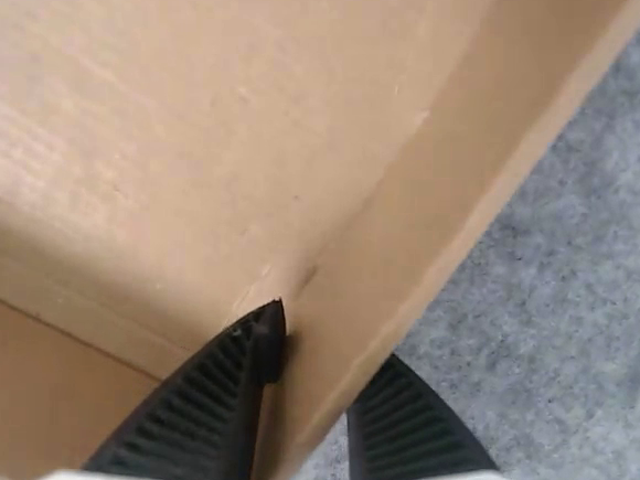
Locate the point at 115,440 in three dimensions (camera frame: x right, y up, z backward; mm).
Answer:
(-34, -33, -84)

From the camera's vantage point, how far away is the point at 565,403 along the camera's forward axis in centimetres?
15.4

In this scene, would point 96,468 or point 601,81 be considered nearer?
point 96,468

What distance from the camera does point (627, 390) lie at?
15.6cm

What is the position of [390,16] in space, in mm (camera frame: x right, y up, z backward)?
(19, 59, -133)

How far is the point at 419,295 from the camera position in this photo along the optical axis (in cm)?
8.8

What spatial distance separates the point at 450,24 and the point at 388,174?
42 millimetres

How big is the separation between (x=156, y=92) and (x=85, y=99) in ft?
0.06

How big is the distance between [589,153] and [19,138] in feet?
0.50

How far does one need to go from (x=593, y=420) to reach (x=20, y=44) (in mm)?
195

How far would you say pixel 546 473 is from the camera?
0.523ft

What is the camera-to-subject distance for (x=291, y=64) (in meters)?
0.14

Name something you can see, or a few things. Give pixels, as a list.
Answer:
- box wall (415, 236)

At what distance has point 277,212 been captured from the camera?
0.14 metres

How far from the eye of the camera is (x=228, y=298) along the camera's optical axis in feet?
0.47

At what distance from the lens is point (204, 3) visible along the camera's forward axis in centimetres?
12.9

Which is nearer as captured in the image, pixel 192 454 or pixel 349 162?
pixel 192 454
